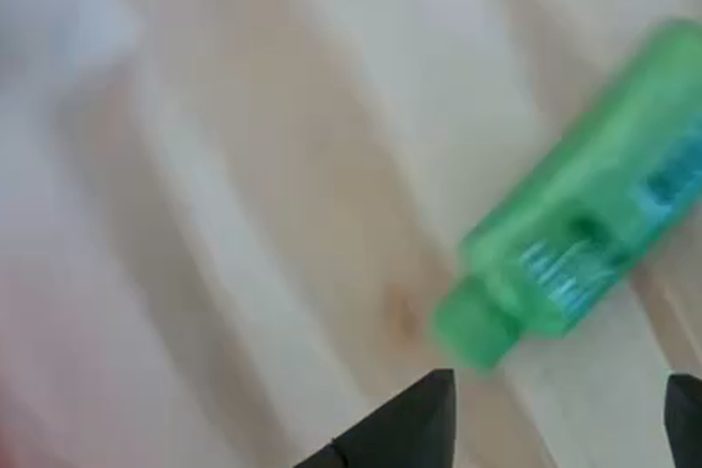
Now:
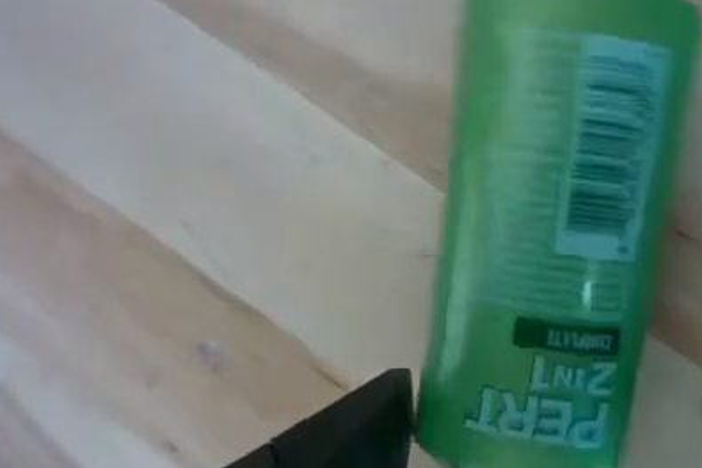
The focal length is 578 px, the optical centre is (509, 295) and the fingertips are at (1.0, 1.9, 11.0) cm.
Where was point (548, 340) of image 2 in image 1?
[595, 236]
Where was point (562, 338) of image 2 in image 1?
[602, 241]
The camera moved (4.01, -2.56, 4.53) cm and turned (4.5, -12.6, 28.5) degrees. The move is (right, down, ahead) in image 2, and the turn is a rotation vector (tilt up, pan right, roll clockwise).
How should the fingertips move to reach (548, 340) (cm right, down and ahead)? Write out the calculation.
Same point in image 1: (595, 236)
Lens distortion: small
Without the rotation = (595, 236) rotated by (-4.5, 12.6, -28.5) degrees = (695, 211)
Shift in x = 695 − 548 = 147 px
Pixels from centre = 695 − 509 = 186 px
Depth = (focal length × move right − pixels from centre × move ahead) / shift = (578 × 4.01 − 186 × 4.53) / 147 = (2317.78 − 842.58) / 147 = 1475.2 / 147 = 10.0 cm
Right of the camera = (x − centre x) × depth / focal length = (548 − 509) × 10.0 / 578 = 0.7 cm
Down from the camera = (y − centre y) × depth / focal length = (340 − 295) × 10.0 / 578 = 0.8 cm
Offset = (right, down, depth) − fingertips = (0.7, 0.8, 10.0) − (1.0, 1.9, 11.0) = (-0.3, -1.1, -1.0) cm
Between the fingers? maybe
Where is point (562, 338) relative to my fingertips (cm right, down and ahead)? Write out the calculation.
Same point in image 1: (602, 241)
Lens distortion: small
Without the rotation = (602, 241) rotated by (-4.5, 12.6, -28.5) degrees = (704, 211)
Shift in x = 704 − 562 = 142 px
Pixels from centre = 704 − 509 = 195 px
Depth = (focal length × move right − pixels from centre × move ahead) / shift = (578 × 4.01 − 195 × 4.53) / 142 = (2317.78 − 883.35) / 142 = 1434.43 / 142 = 10.1 cm
Right of the camera = (x − centre x) × depth / focal length = (562 − 509) × 10.1 / 578 = 0.9 cm
Down from the camera = (y − centre y) × depth / focal length = (338 − 295) × 10.1 / 578 = 0.8 cm
Offset = (right, down, depth) − fingertips = (0.9, 0.8, 10.1) − (1.0, 1.9, 11.0) = (-0.1, -1.1, -0.9) cm
Between the fingers? maybe
